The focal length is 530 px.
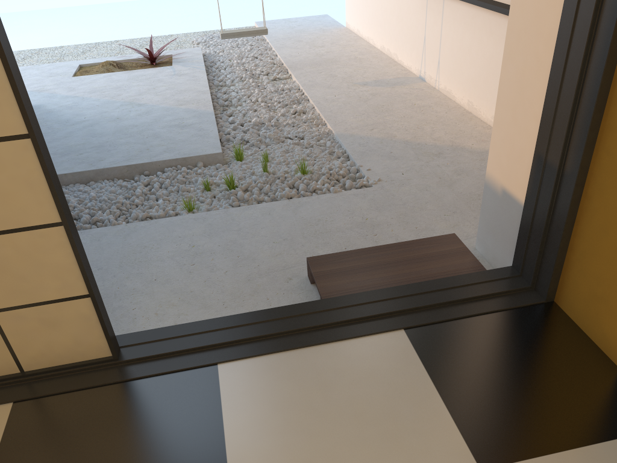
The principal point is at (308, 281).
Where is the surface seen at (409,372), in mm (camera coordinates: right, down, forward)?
(327, 293, 1724)

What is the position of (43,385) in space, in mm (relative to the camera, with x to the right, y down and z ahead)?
(-881, 344, 1767)

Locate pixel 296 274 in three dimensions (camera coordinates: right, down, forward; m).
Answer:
(-0.05, -0.03, 2.44)

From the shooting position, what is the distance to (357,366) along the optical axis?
5.78 feet

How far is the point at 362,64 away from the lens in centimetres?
538

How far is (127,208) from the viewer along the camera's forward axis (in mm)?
3126

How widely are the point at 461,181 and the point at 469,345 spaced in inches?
62.1

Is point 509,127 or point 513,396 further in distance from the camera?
point 509,127

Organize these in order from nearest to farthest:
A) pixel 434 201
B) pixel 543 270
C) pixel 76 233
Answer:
1. pixel 76 233
2. pixel 543 270
3. pixel 434 201

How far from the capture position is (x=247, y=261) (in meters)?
2.55

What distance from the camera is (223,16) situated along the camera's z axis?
1229 centimetres

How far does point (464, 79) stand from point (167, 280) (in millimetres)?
2883

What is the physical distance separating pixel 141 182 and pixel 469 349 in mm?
2379

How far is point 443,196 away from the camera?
2.98 meters

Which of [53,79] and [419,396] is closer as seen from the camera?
[419,396]

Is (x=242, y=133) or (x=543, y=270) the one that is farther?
(x=242, y=133)

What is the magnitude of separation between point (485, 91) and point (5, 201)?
3.33 m

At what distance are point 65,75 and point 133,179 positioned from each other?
2841 millimetres

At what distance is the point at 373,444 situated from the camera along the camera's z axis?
4.95 feet

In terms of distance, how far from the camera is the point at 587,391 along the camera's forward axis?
5.30 ft

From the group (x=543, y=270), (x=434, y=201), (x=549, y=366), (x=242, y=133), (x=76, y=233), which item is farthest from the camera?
(x=242, y=133)

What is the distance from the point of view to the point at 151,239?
9.14 ft

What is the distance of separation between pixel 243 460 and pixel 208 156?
250 cm
